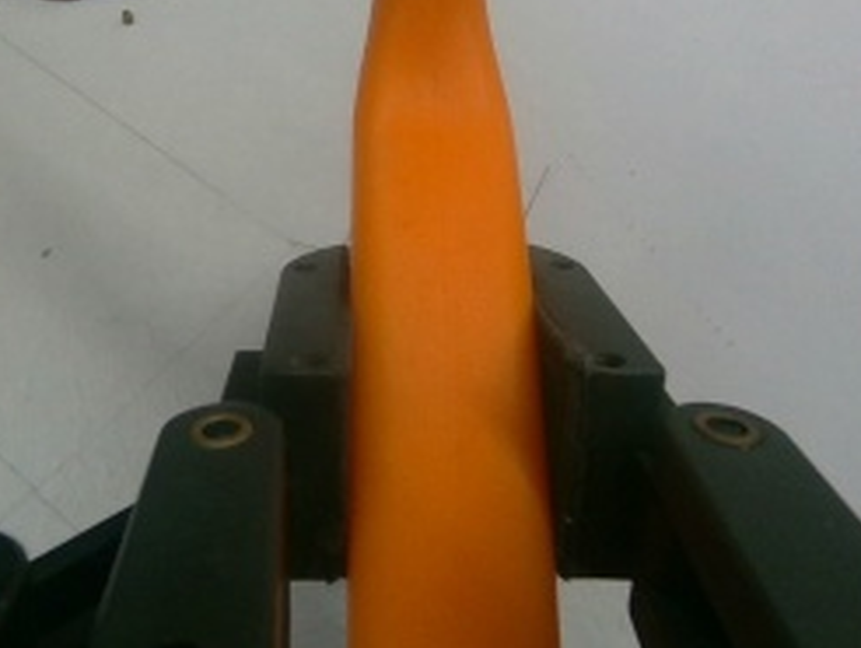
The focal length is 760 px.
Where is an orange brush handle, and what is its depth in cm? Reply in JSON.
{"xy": [449, 506], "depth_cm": 7.9}
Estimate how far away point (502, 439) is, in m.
0.083
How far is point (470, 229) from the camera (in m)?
0.095
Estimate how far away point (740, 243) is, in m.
0.234
